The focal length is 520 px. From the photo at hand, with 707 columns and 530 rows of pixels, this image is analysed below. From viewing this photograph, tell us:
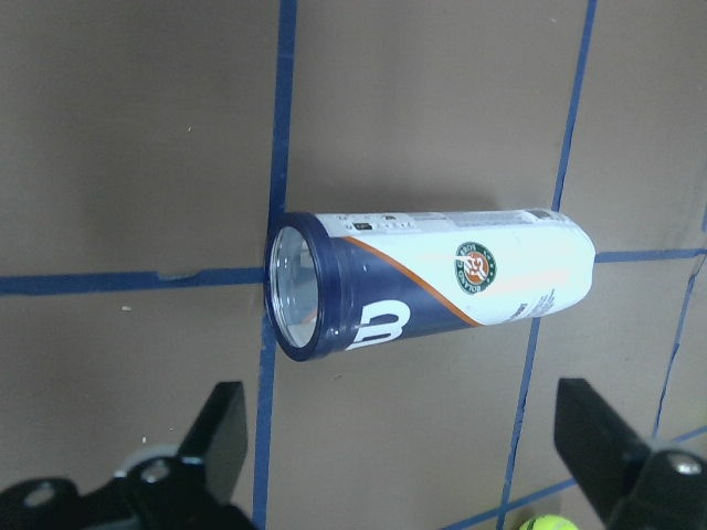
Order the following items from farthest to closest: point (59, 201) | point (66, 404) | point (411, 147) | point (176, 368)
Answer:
point (411, 147) → point (176, 368) → point (66, 404) → point (59, 201)

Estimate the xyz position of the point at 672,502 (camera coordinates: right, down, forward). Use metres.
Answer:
(0.052, 0.040, 0.086)

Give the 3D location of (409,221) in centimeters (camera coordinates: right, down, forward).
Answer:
(2.6, -2.3, 28.6)

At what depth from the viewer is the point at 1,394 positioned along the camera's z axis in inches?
9.78

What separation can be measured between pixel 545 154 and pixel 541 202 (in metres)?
0.038

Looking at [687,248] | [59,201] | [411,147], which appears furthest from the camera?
[687,248]

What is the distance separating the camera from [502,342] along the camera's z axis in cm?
42.6

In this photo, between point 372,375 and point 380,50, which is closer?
point 380,50

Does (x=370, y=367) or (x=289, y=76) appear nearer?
(x=289, y=76)

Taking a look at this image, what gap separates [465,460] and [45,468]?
1.017 feet

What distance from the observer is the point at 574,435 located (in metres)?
0.131

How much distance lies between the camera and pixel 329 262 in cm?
24.3

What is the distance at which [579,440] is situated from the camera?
0.128 m

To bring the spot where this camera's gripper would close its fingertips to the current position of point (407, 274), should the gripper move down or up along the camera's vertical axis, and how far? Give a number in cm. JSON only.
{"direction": "up", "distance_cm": 3.3}

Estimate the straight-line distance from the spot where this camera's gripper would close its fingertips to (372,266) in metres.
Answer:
0.101

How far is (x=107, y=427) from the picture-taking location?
0.278m

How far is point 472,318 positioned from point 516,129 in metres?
0.160

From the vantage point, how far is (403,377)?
37.9 centimetres

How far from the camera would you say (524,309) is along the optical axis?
32.3cm

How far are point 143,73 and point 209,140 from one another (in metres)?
0.043

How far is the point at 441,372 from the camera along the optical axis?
397 millimetres

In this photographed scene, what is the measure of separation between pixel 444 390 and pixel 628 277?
0.750 ft

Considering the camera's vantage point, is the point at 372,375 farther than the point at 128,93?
Yes

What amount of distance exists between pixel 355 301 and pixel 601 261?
31.3 cm

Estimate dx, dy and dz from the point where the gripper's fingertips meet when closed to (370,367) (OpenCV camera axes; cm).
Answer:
(-0.6, 3.4, 20.2)

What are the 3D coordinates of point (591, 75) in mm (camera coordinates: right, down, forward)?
(180, -147, 405)

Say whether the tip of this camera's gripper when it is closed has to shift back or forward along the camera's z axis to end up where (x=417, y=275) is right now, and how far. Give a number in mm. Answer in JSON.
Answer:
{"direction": "forward", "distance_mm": 107}
